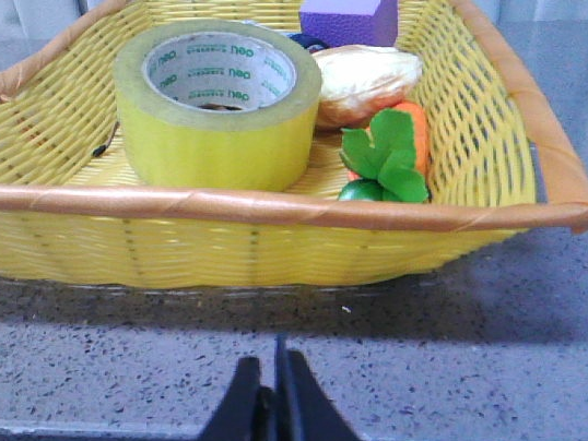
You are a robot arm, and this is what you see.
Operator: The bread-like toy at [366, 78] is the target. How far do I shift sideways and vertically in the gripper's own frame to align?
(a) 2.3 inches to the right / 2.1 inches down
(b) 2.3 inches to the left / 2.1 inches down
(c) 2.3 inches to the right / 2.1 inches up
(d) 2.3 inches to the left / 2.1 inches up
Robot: (c)
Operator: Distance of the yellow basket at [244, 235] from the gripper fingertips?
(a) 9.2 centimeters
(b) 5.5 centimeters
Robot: (a)
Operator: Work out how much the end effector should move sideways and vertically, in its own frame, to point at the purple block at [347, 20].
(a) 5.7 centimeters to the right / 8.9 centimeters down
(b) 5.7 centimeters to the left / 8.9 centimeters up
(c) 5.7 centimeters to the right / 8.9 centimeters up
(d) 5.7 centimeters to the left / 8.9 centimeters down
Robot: (c)
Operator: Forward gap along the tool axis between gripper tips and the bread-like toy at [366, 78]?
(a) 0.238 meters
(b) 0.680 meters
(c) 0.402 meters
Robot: (a)
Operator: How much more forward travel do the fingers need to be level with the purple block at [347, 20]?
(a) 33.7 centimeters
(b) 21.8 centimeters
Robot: (a)
